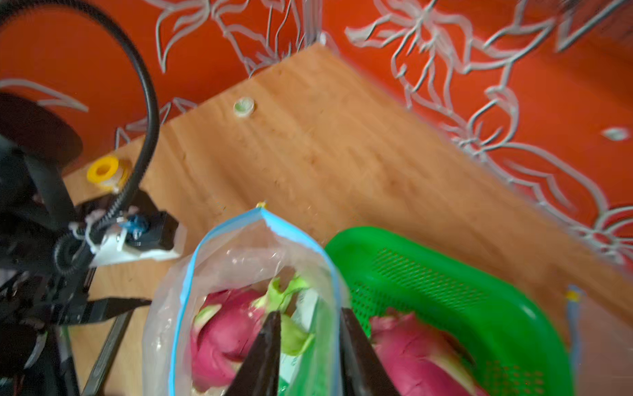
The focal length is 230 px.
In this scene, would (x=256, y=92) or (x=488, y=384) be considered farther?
(x=256, y=92)

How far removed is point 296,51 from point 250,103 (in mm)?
273

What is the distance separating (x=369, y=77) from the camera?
1.853 ft

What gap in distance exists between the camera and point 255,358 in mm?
70

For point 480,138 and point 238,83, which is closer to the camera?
point 480,138

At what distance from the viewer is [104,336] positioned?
0.332m

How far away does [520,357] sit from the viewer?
10.28 inches

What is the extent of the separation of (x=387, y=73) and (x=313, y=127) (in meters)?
0.221

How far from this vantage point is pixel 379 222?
1.324 ft

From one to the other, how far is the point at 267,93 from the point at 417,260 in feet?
1.541

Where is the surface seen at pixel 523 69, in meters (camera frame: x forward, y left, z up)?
(0.347, -0.310, 0.180)

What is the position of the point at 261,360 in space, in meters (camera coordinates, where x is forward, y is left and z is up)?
(0.069, 0.017, -0.045)

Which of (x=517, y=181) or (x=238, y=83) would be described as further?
(x=238, y=83)

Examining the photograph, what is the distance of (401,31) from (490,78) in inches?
7.45

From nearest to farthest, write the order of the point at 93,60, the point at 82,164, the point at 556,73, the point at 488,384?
the point at 488,384, the point at 556,73, the point at 93,60, the point at 82,164

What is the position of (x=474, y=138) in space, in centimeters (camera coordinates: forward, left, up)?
(46.1, -31.4, 11.2)

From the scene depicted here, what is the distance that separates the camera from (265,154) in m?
0.469

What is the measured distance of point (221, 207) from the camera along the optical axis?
419 mm

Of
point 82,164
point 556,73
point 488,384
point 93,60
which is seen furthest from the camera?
point 82,164

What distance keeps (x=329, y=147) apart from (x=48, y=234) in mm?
403

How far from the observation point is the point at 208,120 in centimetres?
51.2

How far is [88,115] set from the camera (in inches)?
17.66

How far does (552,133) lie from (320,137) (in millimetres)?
381
